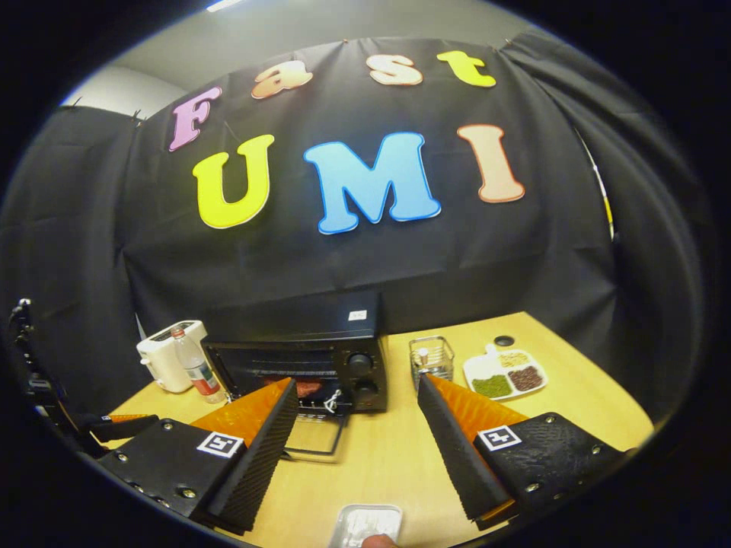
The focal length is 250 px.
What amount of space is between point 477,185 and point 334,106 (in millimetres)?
506

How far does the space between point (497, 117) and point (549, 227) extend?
43.5cm

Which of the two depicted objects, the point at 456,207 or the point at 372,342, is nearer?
the point at 372,342

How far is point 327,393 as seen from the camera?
35.6 cm

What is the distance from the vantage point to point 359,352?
13.07 inches

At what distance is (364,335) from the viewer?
32.8 cm

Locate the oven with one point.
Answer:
(311, 358)

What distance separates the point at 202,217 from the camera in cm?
65.2

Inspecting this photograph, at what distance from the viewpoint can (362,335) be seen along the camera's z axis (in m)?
0.328

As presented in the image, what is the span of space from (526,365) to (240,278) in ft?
2.611

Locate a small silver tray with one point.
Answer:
(365, 525)

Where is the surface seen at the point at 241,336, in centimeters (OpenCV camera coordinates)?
(-20.8, 11.8, 36.1)

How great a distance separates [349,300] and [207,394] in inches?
16.14

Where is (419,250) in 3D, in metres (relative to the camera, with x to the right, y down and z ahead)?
(0.143, -0.070, 0.638)

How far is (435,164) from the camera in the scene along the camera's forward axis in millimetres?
595

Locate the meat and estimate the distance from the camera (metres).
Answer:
(310, 388), 0.363 metres

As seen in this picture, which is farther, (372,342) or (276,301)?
(276,301)

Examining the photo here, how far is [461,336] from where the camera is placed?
58.8 cm

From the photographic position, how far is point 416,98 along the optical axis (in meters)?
0.562
